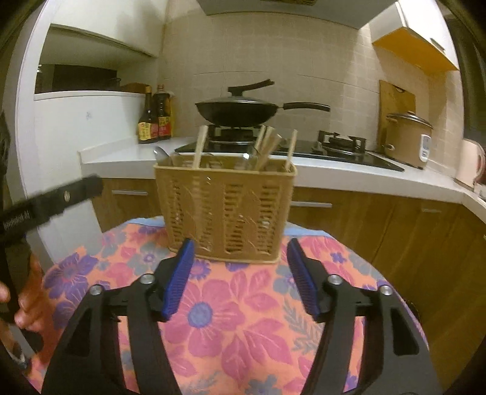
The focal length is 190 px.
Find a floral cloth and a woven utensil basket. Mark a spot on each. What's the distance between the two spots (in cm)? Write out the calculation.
Floral cloth: pixel (240, 334), depth ≈ 16.7 cm
Woven utensil basket: pixel (235, 213), depth ≈ 23.8 cm
Gap across the image ≈ 13.2 cm
Depth gap = 23.8 - 16.7 = 7.1 cm
Total distance = √(gap across the image² + depth gap²) = √(13.2² + 7.1²) = 15.0 cm
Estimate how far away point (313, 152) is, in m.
0.514
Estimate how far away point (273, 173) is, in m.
0.212
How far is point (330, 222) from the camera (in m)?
0.451
